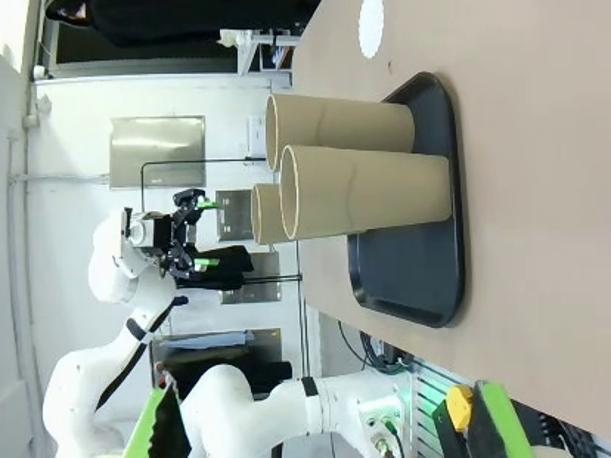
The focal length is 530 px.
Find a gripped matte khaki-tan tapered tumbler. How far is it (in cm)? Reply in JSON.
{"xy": [298, 118], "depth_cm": 53.3}
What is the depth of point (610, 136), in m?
0.296
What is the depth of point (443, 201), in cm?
49.4
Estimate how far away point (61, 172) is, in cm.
398.0
